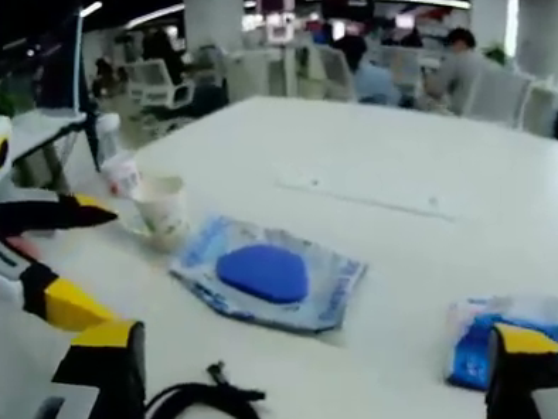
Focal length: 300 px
Please tell me whether the packet at <266, 273> or the wrapper at <470, 356> is farther from the camera. Tell me briefly.
the packet
What is the depth value of point <306, 228>? Tell me briefly.
40.7 cm from the camera.
What's the camera's distance to point <262, 104>? Tell me briefly.
About 101.8 cm.
Depth estimate for point <336, 51>, please. Answer in a sentence.
I'd say 183.9 cm.
